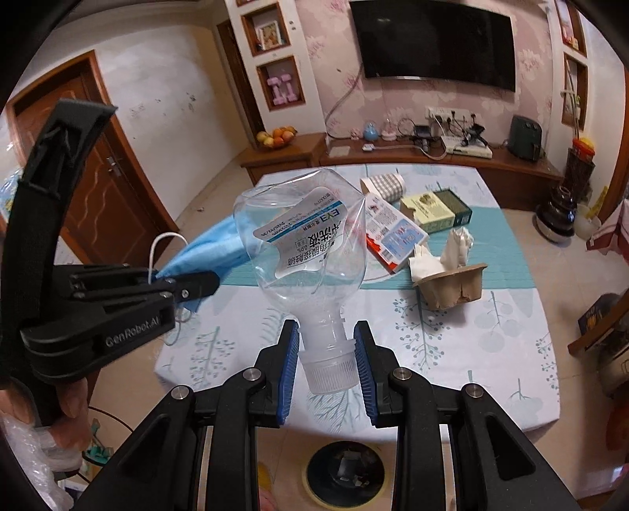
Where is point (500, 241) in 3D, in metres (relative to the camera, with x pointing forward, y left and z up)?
(0.382, -0.343, 0.049)

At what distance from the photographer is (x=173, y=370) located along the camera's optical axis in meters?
0.33

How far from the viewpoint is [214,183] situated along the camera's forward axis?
245.8cm

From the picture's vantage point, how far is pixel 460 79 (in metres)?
1.12

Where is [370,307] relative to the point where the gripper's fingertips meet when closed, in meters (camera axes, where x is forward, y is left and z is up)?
(0.217, -0.066, -0.023)

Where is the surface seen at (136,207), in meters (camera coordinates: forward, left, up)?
(1.696, 1.766, 0.551)

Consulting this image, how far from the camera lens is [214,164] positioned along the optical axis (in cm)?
248.9

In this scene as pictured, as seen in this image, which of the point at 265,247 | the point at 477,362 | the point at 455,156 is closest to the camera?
the point at 265,247

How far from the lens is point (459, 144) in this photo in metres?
1.30

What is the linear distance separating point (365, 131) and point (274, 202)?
181.3cm

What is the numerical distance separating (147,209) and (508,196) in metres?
3.07

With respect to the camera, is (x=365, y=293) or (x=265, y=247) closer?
(x=265, y=247)

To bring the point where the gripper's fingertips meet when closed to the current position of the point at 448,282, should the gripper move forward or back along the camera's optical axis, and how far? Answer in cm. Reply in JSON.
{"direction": "forward", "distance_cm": 13.8}

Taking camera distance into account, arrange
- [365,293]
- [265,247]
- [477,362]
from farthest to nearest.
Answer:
1. [365,293]
2. [477,362]
3. [265,247]

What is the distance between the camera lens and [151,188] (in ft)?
5.65

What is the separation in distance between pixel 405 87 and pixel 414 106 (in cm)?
16.7

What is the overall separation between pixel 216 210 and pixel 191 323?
1.91 m

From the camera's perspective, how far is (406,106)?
4.736ft

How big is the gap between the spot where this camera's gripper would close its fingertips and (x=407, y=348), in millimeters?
210

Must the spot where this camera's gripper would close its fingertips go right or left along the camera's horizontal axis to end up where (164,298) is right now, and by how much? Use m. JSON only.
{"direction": "left", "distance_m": 0.097}

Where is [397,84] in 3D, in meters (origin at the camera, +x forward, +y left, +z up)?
(1.325, -0.522, 1.322)

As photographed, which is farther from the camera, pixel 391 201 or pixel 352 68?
pixel 352 68

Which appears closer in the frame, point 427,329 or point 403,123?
point 427,329

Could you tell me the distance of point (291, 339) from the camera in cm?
10.6

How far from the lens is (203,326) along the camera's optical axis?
379 millimetres

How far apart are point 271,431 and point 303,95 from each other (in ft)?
6.81

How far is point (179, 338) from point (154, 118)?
2.43m
